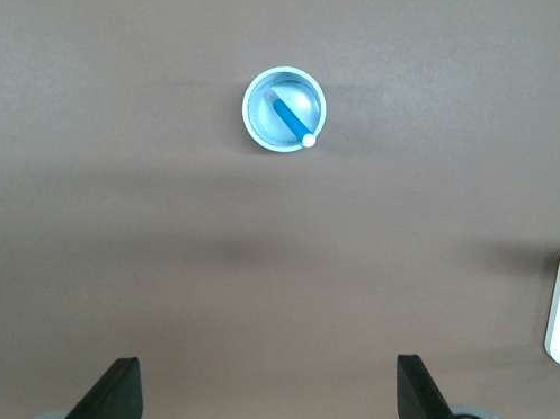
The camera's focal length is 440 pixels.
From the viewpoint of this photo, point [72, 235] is 61 cm away.
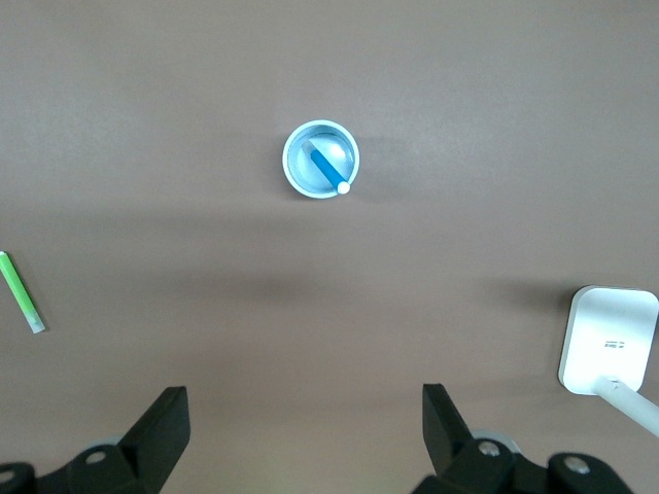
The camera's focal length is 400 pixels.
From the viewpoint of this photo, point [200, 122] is 55 cm away.
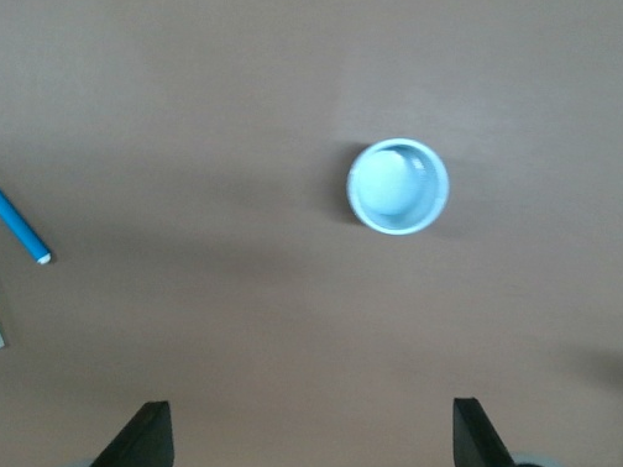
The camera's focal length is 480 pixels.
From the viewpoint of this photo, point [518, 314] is 55 cm away.
